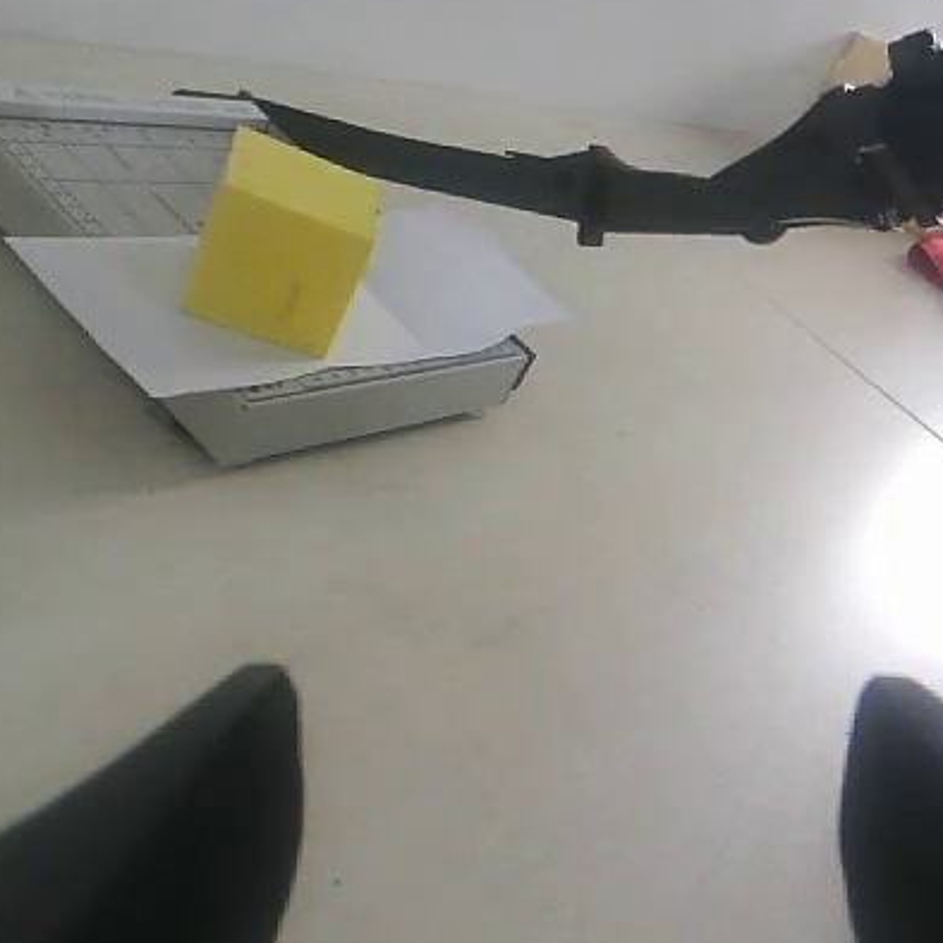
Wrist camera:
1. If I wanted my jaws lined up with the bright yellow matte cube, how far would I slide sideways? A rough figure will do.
left 11 cm
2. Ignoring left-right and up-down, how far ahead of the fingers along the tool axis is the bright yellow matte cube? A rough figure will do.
around 36 cm
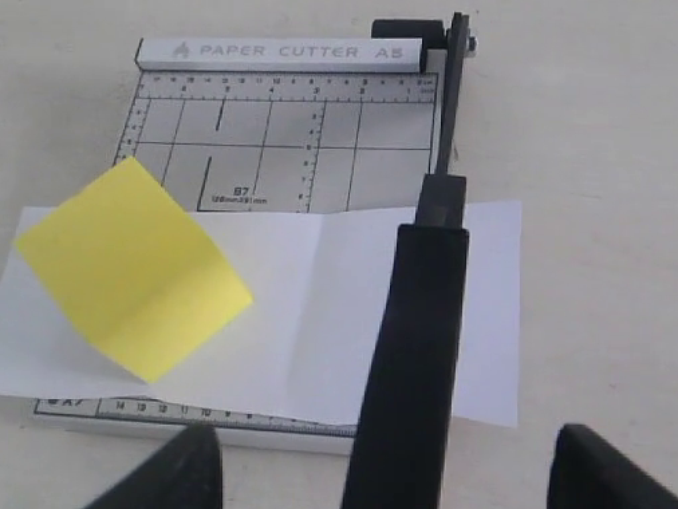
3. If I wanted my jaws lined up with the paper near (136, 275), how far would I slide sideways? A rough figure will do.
left 10 cm
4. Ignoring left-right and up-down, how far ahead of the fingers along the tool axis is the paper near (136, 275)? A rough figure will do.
around 14 cm
